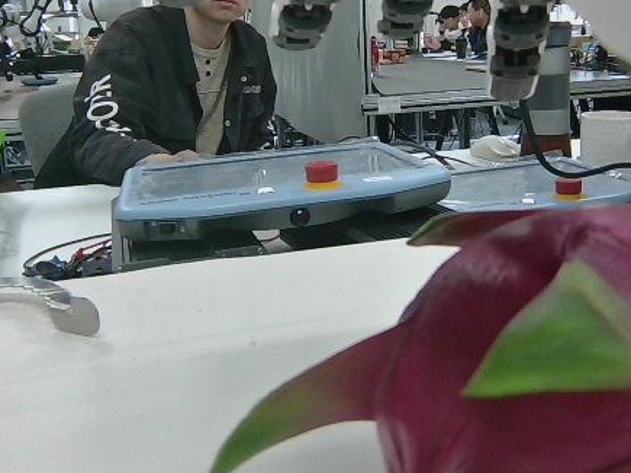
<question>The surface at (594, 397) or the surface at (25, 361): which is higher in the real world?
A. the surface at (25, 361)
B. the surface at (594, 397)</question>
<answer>B</answer>
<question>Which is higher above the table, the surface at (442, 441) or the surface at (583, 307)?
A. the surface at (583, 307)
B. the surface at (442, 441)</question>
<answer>A</answer>
